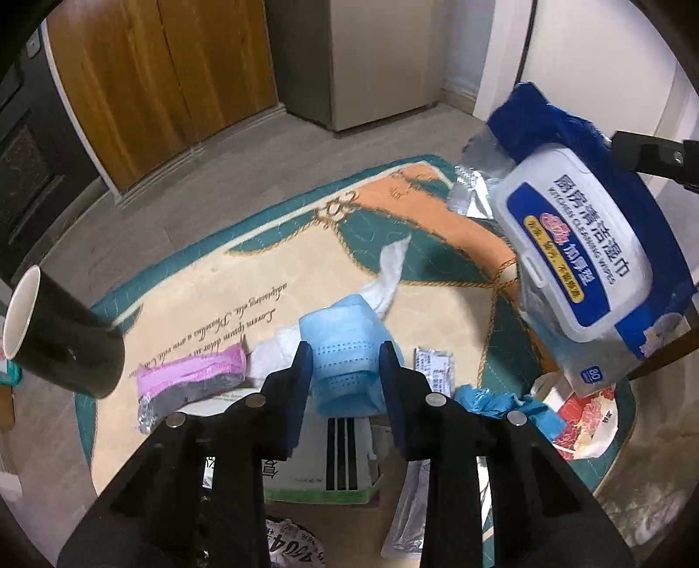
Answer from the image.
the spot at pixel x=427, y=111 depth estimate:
0.865 metres
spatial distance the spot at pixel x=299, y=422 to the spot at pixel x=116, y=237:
0.860 metres
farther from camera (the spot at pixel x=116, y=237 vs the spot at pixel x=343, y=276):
the spot at pixel x=116, y=237
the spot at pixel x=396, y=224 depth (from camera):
0.243 metres
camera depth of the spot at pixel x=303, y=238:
0.238 metres
